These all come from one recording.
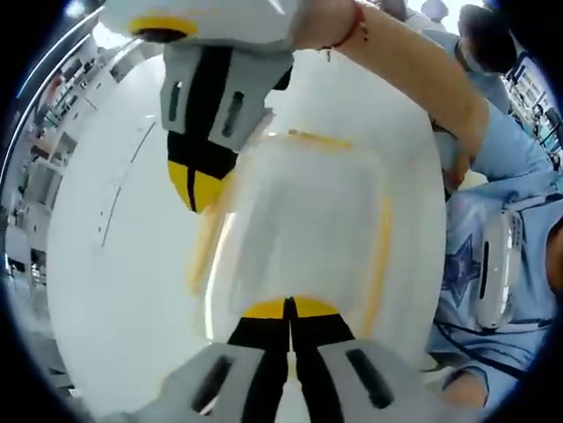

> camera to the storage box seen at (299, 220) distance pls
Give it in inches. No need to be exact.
8 in or so.
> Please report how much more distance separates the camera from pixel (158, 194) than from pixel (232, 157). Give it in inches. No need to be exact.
The gap is 5 in.
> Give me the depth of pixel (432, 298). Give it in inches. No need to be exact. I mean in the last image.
7 in, roughly.
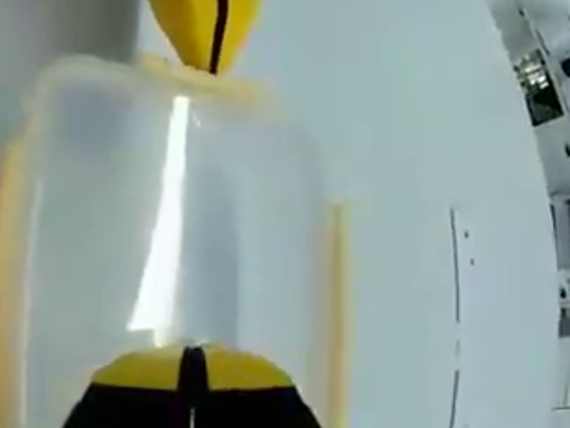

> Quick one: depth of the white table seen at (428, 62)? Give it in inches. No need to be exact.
I'd estimate 19 in.
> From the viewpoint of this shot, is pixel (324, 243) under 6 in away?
no
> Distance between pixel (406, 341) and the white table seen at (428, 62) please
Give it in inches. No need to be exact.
Around 15 in, point to point.
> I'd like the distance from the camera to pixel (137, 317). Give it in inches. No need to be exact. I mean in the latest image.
That's 7 in.
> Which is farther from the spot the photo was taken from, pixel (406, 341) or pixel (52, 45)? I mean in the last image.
It would be pixel (406, 341).
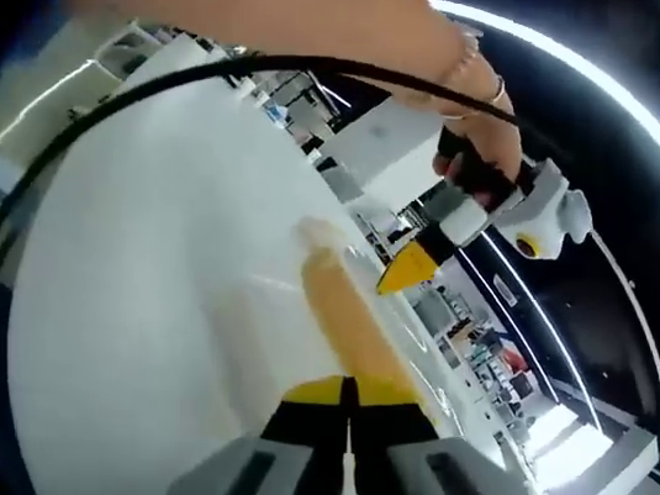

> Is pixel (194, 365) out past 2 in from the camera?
yes
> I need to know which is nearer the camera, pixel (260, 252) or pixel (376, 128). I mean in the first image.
That would be pixel (260, 252).
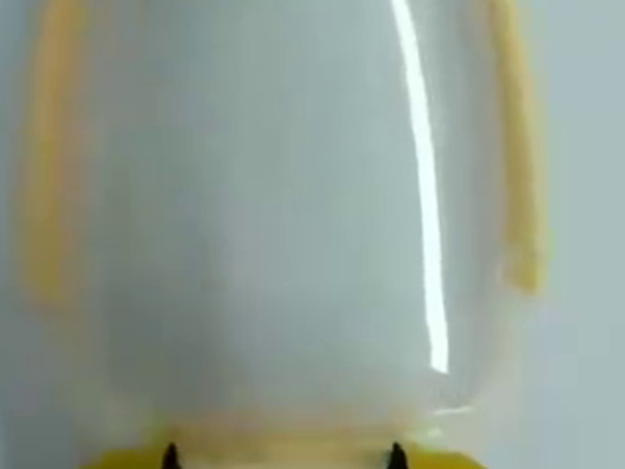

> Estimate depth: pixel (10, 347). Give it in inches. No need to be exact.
The camera is 4 in from pixel (10, 347).
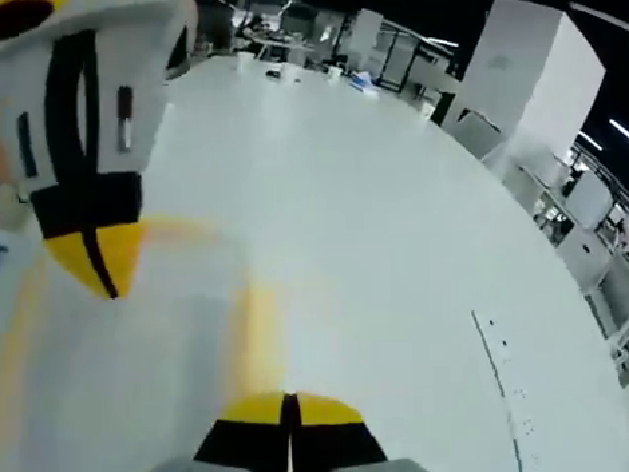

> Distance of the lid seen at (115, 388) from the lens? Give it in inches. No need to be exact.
The lid seen at (115, 388) sits about 5 in away.
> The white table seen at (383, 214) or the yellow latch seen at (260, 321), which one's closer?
The yellow latch is closer to the camera.
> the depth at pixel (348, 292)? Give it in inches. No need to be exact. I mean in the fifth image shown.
Somewhere near 11 in.
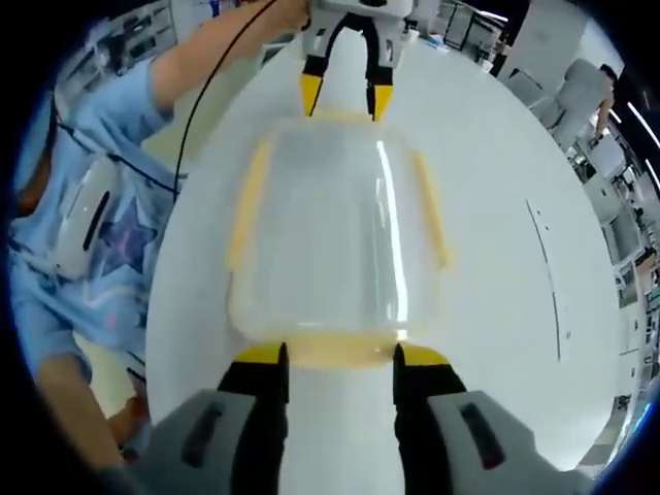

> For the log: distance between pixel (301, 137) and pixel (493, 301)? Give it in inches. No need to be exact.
I get 13 in.
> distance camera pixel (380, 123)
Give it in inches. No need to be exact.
It's roughly 12 in from the lens.
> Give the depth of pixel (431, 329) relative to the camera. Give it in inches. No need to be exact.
It's 8 in away.
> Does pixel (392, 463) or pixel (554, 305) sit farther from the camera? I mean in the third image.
Pixel (554, 305) is further.
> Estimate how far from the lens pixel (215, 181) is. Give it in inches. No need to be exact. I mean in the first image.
About 5 in.
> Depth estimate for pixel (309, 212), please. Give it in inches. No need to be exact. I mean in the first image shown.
Maybe 9 in.
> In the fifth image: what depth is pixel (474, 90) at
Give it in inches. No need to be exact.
99 in or so.
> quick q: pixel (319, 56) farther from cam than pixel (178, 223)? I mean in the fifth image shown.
yes
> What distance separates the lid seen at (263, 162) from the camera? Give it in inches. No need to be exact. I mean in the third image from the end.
Depth: 4 in.
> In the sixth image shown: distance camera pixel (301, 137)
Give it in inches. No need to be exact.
Around 11 in.
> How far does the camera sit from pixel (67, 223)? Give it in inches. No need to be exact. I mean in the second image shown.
About 7 in.
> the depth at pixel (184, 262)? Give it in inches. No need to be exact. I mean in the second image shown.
It's 8 in away.
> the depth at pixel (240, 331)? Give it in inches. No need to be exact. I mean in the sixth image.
It's about 7 in away.
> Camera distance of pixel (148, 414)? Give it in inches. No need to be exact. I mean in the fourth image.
I'd estimate 4 in.
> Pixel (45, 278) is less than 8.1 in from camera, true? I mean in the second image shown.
yes
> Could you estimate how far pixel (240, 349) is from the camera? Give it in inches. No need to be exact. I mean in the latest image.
Approximately 7 in.
